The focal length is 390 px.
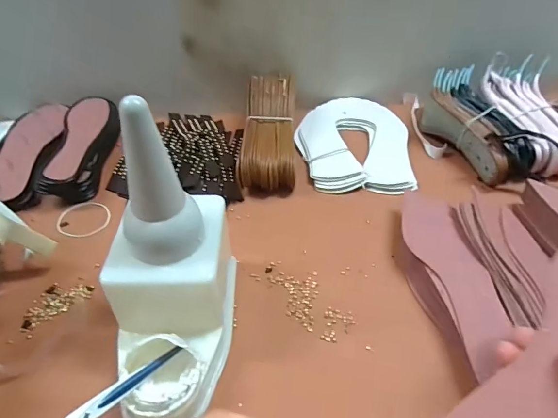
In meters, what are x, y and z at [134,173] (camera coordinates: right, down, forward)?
(-0.109, -0.027, 0.293)

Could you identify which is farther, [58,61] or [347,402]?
[58,61]

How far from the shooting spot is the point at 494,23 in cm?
132.2

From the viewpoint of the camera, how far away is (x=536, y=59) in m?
1.277

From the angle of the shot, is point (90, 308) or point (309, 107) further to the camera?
point (309, 107)

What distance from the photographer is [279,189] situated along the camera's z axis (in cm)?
57.2

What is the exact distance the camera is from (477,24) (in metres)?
1.346

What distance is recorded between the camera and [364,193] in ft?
1.820

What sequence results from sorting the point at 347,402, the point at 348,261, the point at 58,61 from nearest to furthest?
the point at 347,402 < the point at 348,261 < the point at 58,61

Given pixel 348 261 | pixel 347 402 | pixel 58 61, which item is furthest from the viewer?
pixel 58 61

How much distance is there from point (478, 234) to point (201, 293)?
12.55 inches

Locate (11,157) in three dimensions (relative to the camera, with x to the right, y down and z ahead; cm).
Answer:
(-39.5, -7.5, 57.2)

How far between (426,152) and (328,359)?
396 mm

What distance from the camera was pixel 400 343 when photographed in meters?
0.398

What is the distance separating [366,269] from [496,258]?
14.0 cm

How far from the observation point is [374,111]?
694mm

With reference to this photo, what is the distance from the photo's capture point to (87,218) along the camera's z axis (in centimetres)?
53.0

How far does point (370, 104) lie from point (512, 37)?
94.4 centimetres

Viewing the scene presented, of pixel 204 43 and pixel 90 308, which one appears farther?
pixel 204 43

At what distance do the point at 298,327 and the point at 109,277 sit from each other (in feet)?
0.650

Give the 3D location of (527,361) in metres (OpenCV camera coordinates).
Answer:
(0.175, 0.107, 0.273)

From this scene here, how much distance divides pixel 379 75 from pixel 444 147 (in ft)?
0.629

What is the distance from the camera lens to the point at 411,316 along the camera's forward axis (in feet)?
1.371
